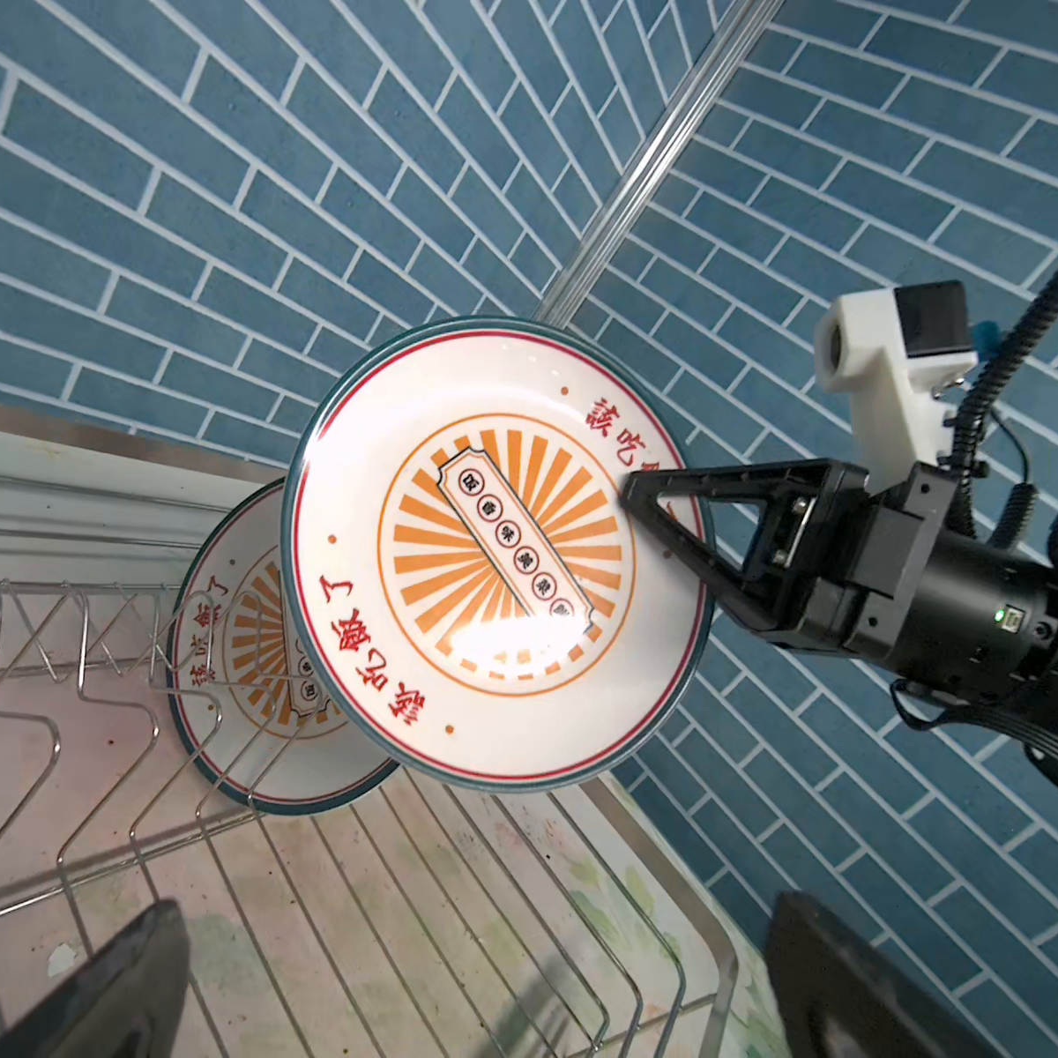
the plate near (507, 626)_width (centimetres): 15
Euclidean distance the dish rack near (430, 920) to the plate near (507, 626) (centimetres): 21
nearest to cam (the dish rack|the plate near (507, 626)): plate
